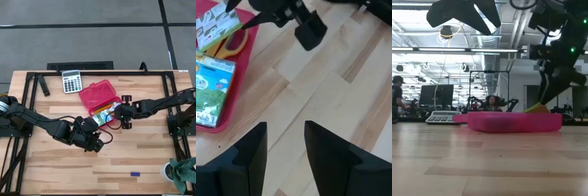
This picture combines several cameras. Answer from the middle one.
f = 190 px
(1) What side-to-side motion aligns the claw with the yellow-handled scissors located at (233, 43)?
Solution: 7.2 cm to the left
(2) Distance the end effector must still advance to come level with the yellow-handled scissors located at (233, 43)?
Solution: 24.1 cm
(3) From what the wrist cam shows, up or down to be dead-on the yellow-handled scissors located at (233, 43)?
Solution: up
